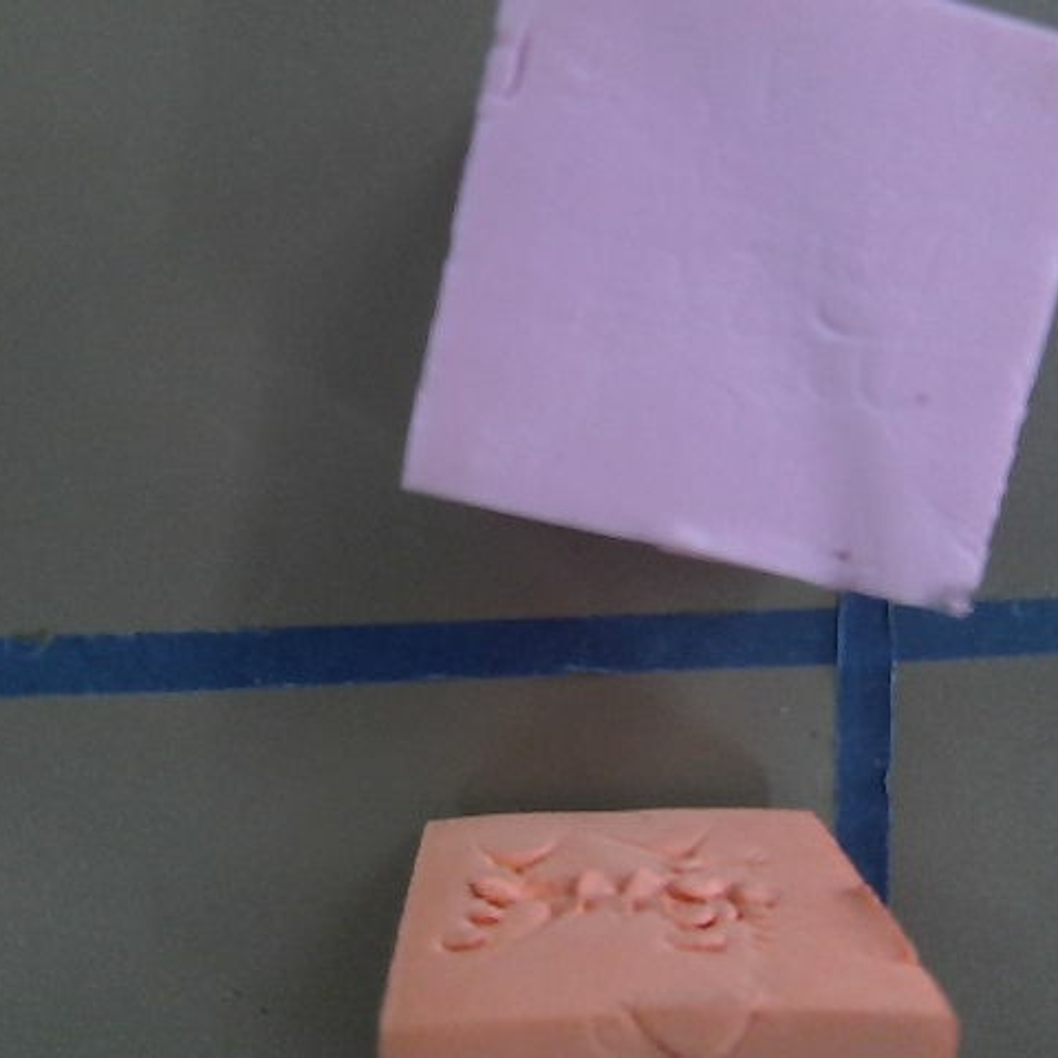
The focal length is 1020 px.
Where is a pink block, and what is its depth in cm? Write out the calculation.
Position in the image: (757, 298)
Opposite edges: (459, 194), (1047, 331)
Span in the image = √((1047 − 459)² + (331 − 194)²) = 604 px
True span ≈ 6.1 cm
Distance = focal length × true span ÷ span in the image = 1020 × 6.1 ÷ 604 = 10.3 cm
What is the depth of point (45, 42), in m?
0.15
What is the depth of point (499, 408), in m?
0.10
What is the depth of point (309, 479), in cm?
15.9
